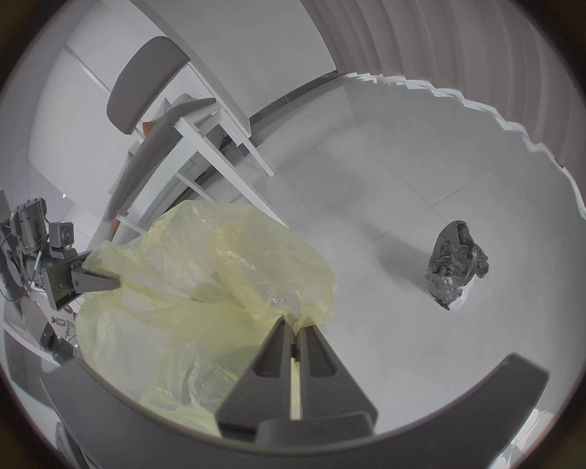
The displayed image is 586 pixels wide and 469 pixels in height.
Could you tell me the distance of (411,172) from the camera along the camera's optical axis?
400 millimetres

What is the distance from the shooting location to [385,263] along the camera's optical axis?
33.4 cm

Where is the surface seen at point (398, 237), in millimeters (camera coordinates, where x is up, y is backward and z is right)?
(-7, -345, 261)

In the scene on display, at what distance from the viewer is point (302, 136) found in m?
0.830

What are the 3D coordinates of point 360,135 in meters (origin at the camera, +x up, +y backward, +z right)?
(0.437, -0.595, 0.302)

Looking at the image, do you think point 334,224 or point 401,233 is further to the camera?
point 334,224

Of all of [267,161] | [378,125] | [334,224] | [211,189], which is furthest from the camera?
[211,189]

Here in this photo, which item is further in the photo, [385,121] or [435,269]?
[385,121]

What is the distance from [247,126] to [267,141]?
30.5cm

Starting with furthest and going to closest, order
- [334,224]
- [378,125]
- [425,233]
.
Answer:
[378,125], [334,224], [425,233]

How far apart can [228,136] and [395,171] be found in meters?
1.778

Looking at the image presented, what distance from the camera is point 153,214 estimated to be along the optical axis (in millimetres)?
1165

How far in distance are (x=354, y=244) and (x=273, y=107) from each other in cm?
178.4

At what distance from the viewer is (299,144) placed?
0.792m

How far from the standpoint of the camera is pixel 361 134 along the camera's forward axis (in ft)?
1.963

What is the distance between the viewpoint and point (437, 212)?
0.314m

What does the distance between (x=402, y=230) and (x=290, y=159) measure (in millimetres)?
614

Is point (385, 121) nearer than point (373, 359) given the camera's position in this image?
No

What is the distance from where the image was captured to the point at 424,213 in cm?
33.3

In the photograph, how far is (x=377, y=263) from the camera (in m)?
0.345

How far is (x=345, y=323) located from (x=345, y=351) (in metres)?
0.063

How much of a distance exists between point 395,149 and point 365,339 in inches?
23.85

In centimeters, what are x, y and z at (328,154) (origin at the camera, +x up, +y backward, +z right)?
(34.3, -62.6, 15.8)
